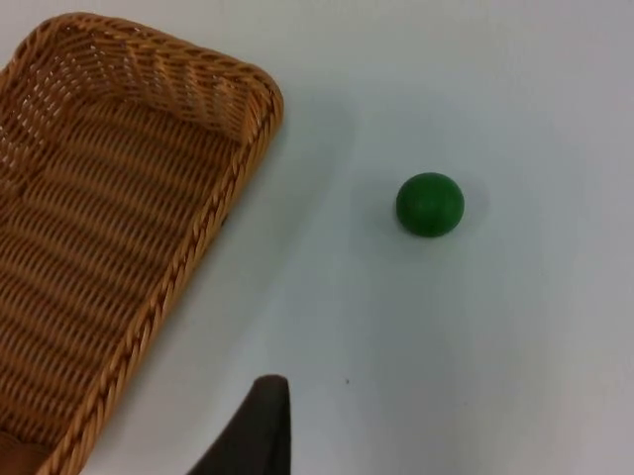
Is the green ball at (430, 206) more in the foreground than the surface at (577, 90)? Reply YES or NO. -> YES
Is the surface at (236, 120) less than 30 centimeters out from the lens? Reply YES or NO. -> NO
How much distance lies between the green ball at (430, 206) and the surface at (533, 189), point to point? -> 8.7 centimeters
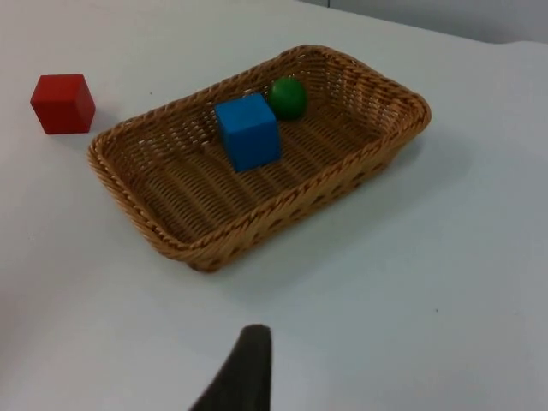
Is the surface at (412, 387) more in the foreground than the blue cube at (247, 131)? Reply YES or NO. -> YES
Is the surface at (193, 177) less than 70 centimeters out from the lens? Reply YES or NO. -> YES
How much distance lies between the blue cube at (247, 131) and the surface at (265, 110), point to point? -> 3.3 centimeters
